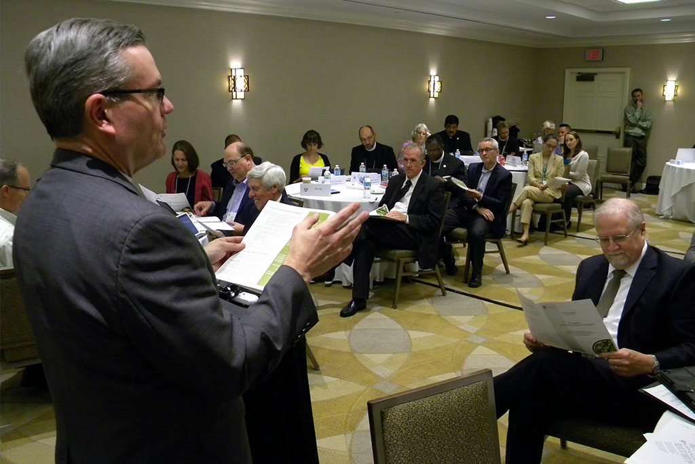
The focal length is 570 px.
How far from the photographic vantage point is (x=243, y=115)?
26.5 feet

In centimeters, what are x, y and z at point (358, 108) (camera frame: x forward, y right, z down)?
(947, 19, -204)

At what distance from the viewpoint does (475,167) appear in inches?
252

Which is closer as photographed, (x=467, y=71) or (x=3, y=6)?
(x=3, y=6)

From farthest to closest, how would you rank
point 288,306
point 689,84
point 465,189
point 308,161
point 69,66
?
point 689,84
point 308,161
point 465,189
point 288,306
point 69,66

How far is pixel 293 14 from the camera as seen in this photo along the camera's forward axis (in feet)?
27.1

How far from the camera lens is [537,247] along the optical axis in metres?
7.09

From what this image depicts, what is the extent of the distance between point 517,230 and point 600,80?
256 inches

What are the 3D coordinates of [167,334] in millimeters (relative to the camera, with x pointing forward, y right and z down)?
(891, -281, 160)

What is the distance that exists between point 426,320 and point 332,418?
166 centimetres

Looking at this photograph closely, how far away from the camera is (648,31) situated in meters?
11.3

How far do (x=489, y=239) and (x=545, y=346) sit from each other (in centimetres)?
352

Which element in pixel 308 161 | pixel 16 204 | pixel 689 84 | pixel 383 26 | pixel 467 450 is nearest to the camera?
pixel 467 450

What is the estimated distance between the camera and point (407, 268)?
5789 millimetres

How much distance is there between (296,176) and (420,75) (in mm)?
4113

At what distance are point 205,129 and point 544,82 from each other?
9.01m

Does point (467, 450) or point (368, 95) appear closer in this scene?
point (467, 450)

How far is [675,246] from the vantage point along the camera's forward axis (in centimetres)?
694

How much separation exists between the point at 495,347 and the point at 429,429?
2631mm

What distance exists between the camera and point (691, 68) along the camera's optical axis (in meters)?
11.2

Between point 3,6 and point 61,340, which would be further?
point 3,6

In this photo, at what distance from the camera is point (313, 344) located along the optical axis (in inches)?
166

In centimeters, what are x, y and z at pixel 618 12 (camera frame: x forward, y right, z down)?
(1030, 489, -396)
